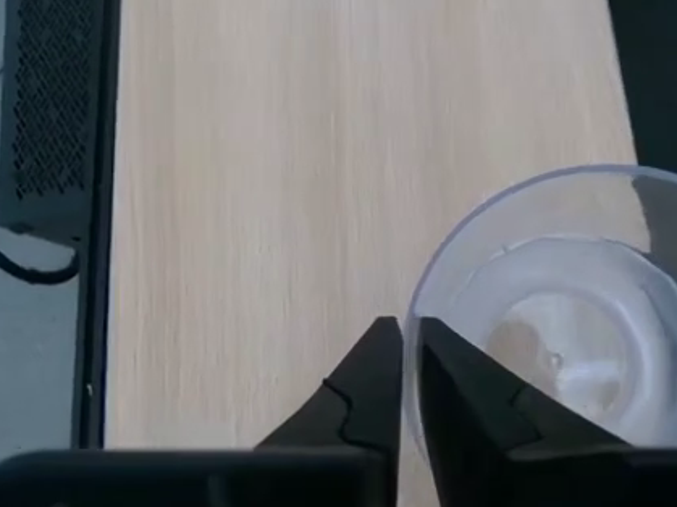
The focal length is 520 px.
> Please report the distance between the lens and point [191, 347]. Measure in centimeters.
Around 18.3cm.
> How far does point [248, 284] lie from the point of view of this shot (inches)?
Around 7.3in.
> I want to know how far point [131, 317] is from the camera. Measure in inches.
Around 7.3in.
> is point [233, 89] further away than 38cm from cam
No.
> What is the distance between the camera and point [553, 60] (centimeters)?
Around 18.3cm.
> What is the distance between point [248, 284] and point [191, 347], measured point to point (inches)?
Around 1.1in.
